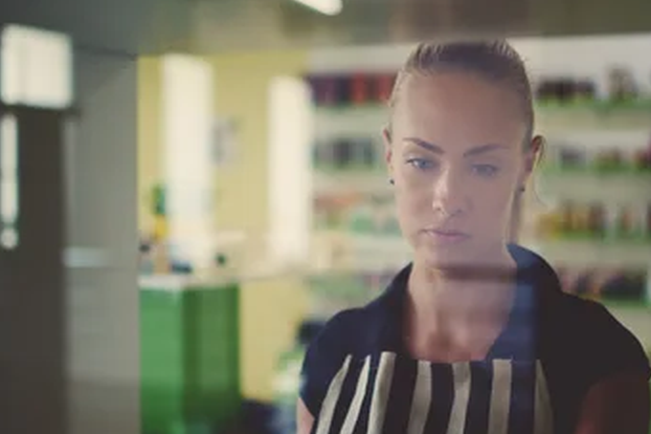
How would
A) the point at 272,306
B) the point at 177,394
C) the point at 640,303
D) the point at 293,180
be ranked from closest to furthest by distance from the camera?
1. the point at 177,394
2. the point at 272,306
3. the point at 293,180
4. the point at 640,303

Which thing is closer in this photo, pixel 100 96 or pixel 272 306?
pixel 100 96

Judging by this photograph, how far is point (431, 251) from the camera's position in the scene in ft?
3.47

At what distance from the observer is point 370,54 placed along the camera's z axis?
3.74ft

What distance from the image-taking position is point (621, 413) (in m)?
0.99

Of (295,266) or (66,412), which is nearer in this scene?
(66,412)

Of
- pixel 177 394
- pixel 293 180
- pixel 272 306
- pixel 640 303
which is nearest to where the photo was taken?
pixel 177 394

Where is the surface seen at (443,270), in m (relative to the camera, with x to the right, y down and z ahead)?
(0.14, 0.06, 1.07)

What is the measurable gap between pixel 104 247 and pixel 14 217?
0.11 metres

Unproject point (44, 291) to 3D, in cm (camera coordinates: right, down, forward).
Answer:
(-31, 8, 105)

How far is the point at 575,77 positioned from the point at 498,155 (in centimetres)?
293

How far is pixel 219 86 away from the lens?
1.28m

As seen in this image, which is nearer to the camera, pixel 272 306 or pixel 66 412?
pixel 66 412

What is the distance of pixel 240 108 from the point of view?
1460 mm

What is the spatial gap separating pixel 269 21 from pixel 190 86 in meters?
0.30

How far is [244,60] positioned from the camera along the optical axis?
118 cm

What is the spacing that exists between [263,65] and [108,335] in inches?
16.6

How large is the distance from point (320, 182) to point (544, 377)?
2.44 feet

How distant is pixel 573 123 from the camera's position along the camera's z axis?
383cm

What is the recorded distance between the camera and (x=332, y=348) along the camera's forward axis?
1.15 metres

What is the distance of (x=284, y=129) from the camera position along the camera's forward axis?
2.22 m

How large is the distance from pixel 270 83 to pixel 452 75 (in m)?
0.48

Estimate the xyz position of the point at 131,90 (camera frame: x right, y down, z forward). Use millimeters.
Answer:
(-215, -140, 1057)
